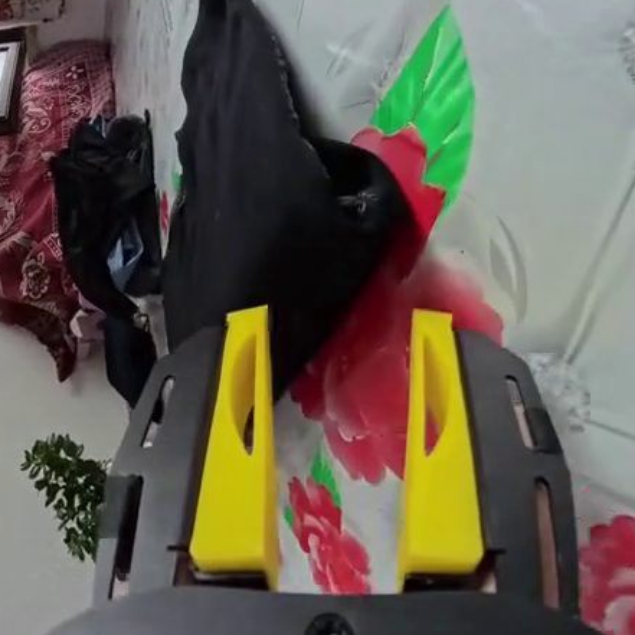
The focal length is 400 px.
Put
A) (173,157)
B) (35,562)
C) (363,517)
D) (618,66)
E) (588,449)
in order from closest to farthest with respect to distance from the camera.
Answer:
(618,66), (588,449), (363,517), (173,157), (35,562)

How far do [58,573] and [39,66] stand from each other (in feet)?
7.768

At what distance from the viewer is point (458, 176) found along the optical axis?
0.574ft

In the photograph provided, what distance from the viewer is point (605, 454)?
0.131 meters

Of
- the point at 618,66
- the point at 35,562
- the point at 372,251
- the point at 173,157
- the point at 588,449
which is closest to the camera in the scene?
the point at 618,66

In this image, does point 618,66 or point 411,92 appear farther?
point 411,92

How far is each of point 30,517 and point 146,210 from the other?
152.8cm

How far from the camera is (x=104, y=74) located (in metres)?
1.548

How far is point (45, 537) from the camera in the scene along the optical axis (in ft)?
4.573

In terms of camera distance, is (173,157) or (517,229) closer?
(517,229)

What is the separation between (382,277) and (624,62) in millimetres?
167

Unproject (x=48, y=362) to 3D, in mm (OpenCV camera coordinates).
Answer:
(-1292, 211, 1681)

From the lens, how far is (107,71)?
5.093ft

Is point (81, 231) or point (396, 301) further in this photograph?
point (81, 231)

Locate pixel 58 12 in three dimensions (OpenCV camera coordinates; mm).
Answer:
(-1163, -1373, 1280)

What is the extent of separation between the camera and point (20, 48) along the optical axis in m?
1.374

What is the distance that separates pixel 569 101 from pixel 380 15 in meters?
0.129

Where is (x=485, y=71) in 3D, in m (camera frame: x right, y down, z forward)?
(0.073, -0.107, 0.148)

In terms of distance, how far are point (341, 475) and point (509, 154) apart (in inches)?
10.69

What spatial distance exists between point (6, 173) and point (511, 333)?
80.67 inches

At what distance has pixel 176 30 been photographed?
584 mm

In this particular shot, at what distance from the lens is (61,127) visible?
1.472m

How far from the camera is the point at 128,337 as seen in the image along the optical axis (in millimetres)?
1222
